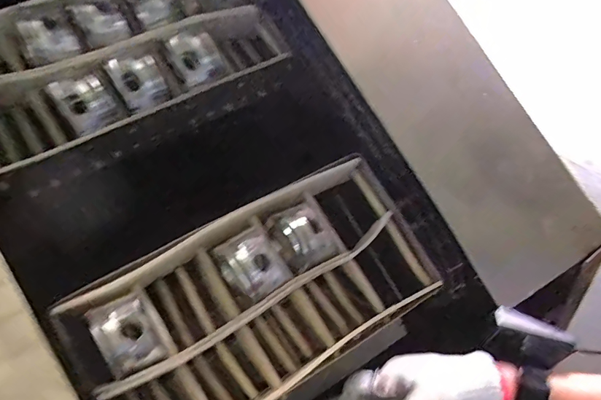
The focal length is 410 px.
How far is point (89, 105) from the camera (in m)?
0.478
